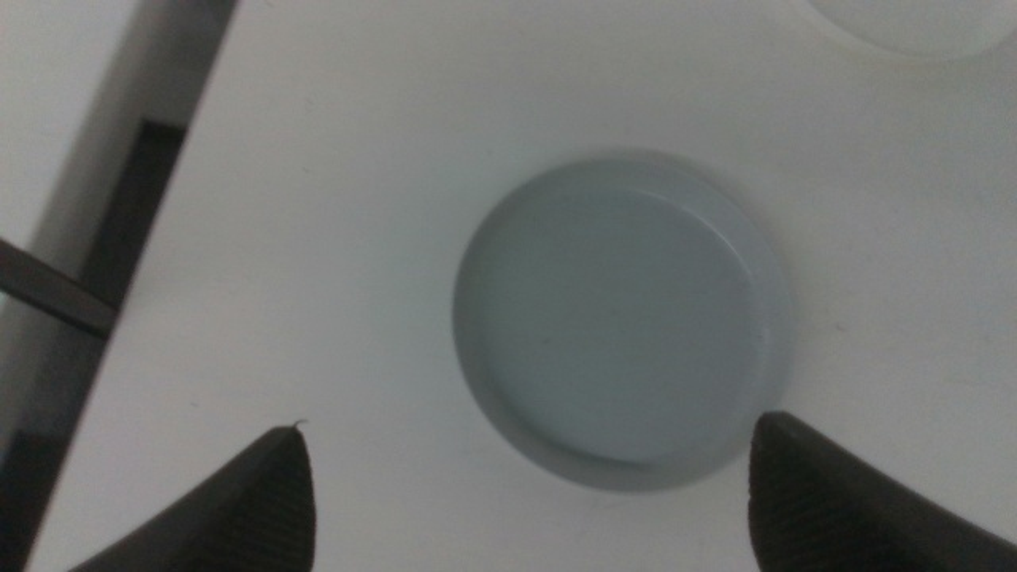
For the grey bowl, is its width over 30 centimetres? Yes or no?
Answer:
no
How far does the camera sit from the grey bowl, in centimeters? Write numbers in words.
Answer:
thirty-nine centimetres
